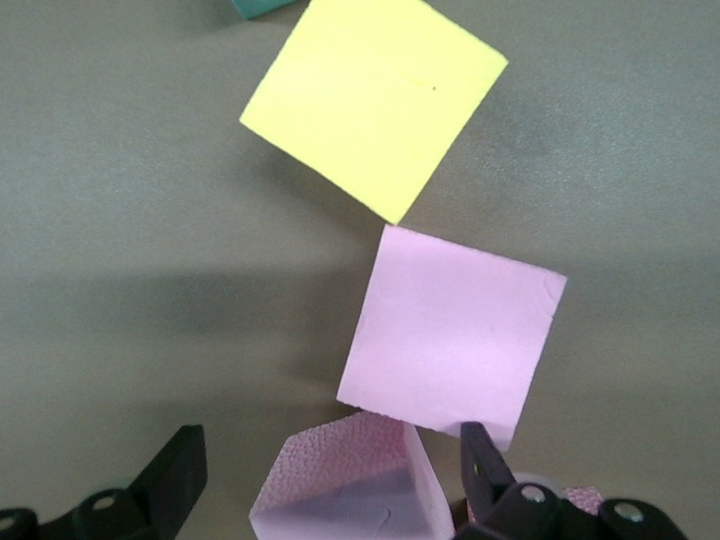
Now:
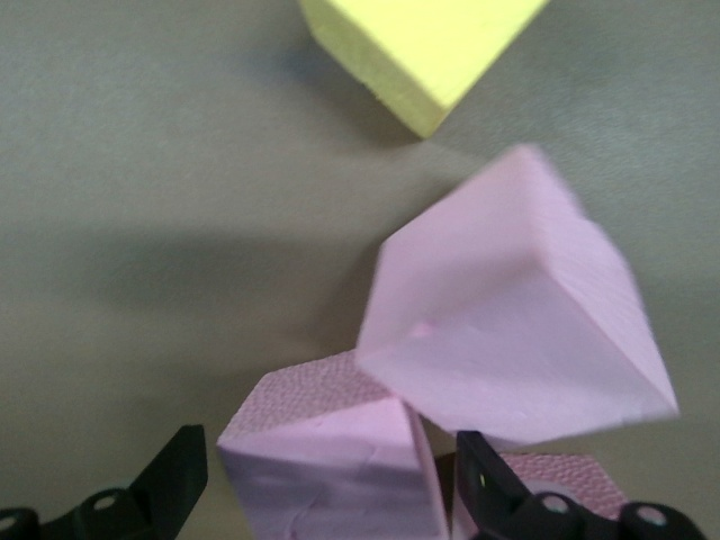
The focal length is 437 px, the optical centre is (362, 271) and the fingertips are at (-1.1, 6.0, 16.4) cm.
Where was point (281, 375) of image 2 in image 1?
[303, 438]
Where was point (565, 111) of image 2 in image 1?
[515, 181]
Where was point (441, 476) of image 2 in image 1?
[457, 521]
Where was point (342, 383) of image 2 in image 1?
[358, 448]
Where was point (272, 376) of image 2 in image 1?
[295, 439]
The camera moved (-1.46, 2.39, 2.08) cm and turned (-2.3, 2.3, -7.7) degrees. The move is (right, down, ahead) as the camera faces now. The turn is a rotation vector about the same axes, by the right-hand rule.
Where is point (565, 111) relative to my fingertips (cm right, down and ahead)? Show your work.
Same point in image 1: (515, 181)
Lens distortion: small
Corrected for the turn = (515, 181) rotated by (2.3, -2.3, 7.7) degrees = (508, 184)
Disparity in y = 184 − 111 = 73 px
Pixels from centre = 184 − 271 = -87 px
Depth = (focal length × move down − pixels from centre × move ahead) ÷ disparity = (437 × 2.39 − (-87) × 2.08) ÷ 73 = (1044.43 − (-180.96)) ÷ 73 = 1225.39 ÷ 73 = 16.8 cm
Right of the camera = (x − centre x) × depth ÷ focal length = (565 − 362) × 16.8 ÷ 437 = 7.8 cm
Down from the camera = (y − centre y) × depth ÷ focal length = (111 − 271) × 16.8 ÷ 437 = -6.2 cm
Offset = (right, down, depth) − fingertips = (7.8, -6.2, 16.8) − (-1.1, 6.0, 16.4) = (8.9, -12.2, 0.4) cm
If I closed now, would that point be between the fingertips? no
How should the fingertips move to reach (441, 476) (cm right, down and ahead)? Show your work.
Same point in image 1: (457, 521)
Lens distortion: small
Corrected for the turn = (457, 521) rotated by (2.3, -2.3, 7.7) degrees = (405, 506)
Disparity in x = 405 − 441 = -36 px
Pixels from centre = 405 − 362 = 43 px
Depth = (focal length × move right − pixels from centre × move ahead) ÷ disparity = (437 × (-1.46) − 43 × 2.08) ÷ (-36) = (-638.02 − 89.44) ÷ (-36) = -727.46 ÷ (-36) = 20.2 cm
Right of the camera = (x − centre x) × depth ÷ focal length = (441 − 362) × 20.2 ÷ 437 = 3.7 cm
Down from the camera = (y − centre y) × depth ÷ focal length = (476 − 271) × 20.2 ÷ 437 = 9.5 cm
Offset = (right, down, depth) − fingertips = (3.7, 9.5, 20.2) − (-1.1, 6.0, 16.4) = (4.8, 3.5, 3.8) cm
If I closed now, would that point be between the fingertips? no
